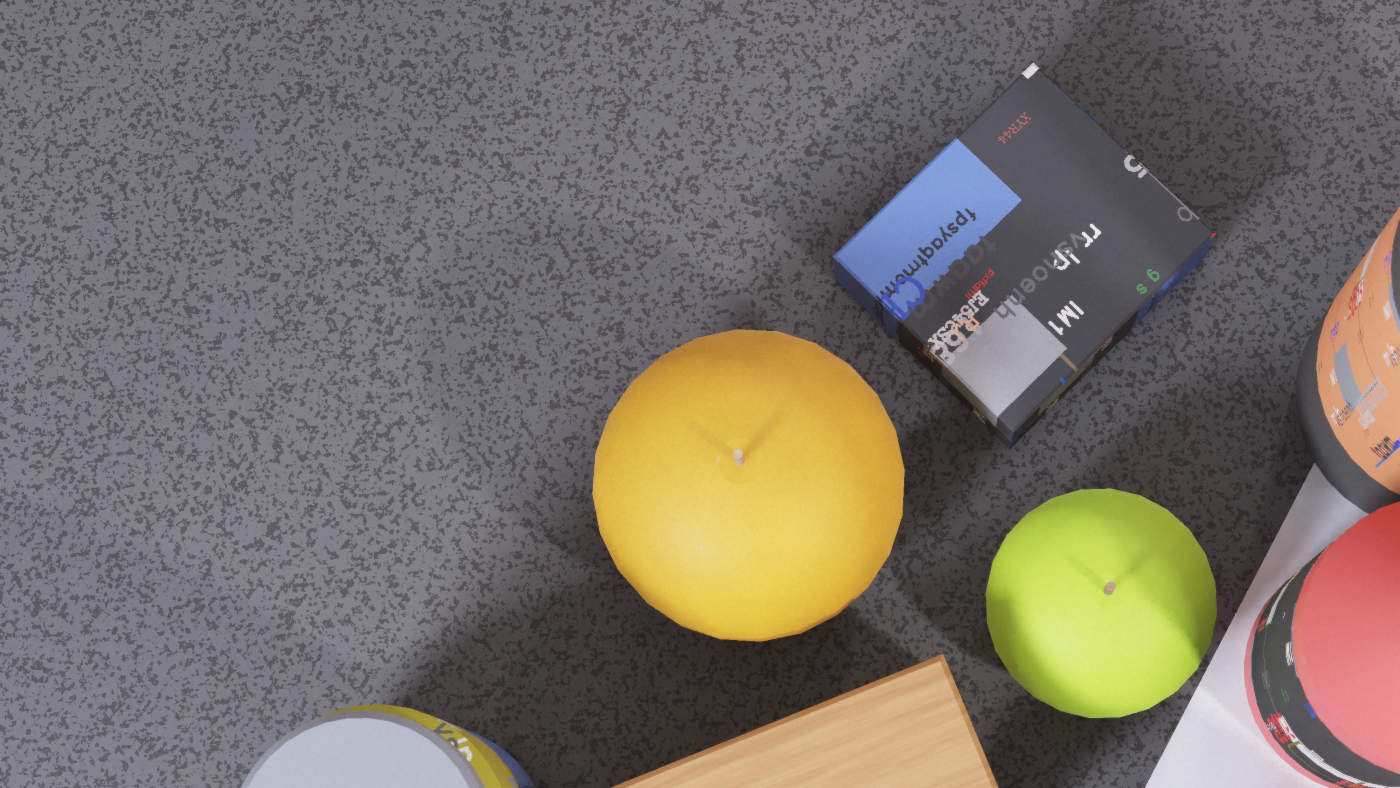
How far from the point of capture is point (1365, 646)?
23.85 inches

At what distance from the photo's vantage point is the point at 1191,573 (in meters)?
0.69

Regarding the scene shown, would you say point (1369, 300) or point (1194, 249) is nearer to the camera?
point (1369, 300)

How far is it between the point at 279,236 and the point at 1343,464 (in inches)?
12.30

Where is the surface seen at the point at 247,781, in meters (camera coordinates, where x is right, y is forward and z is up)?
(-0.111, 0.647, -0.095)

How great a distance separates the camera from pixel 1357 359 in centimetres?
64.9

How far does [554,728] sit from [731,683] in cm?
5.2

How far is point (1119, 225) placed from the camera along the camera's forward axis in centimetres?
72.9

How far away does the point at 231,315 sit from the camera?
77.4 cm

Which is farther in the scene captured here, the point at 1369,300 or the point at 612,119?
the point at 612,119

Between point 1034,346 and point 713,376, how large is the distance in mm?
97

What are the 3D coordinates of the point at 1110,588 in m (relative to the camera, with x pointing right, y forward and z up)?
(0.105, 0.673, -0.050)

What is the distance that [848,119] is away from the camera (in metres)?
0.77

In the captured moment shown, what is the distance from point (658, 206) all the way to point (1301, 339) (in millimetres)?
189

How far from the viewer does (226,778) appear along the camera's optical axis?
2.456 ft

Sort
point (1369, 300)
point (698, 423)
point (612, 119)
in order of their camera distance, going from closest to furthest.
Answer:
point (1369, 300), point (698, 423), point (612, 119)

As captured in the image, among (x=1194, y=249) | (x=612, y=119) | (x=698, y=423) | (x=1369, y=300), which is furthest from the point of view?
(x=612, y=119)

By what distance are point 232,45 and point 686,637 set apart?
0.23 metres

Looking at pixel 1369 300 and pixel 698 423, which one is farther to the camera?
pixel 698 423

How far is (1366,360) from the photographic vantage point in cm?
64.0

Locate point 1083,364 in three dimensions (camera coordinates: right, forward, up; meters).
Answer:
(0.106, 0.725, 0.008)

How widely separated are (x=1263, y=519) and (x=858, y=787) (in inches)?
6.04

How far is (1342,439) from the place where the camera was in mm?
698
